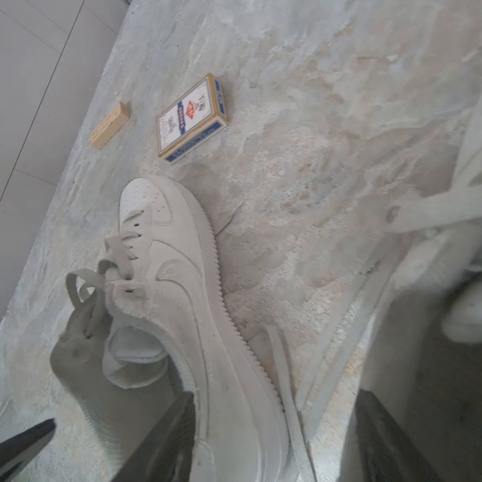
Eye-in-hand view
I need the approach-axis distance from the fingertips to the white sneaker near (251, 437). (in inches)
Roughly 1.7 inches.
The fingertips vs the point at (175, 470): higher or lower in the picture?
The fingertips are higher in the picture.
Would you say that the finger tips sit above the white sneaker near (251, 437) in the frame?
Yes.
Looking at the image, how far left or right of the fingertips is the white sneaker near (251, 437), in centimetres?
Maybe 1.4 centimetres to the left.
